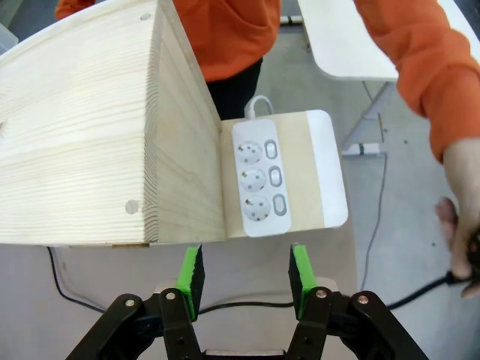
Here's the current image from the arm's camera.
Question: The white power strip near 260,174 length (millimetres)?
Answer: The true length of the white power strip near 260,174, not its pixel size, is 178 mm.

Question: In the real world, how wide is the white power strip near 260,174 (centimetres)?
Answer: Side to side, the width of the white power strip near 260,174 is about 6.8 cm.

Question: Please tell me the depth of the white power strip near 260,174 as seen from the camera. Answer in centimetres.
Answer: In camera coordinates, the white power strip near 260,174 has a depth of 39.6 cm.

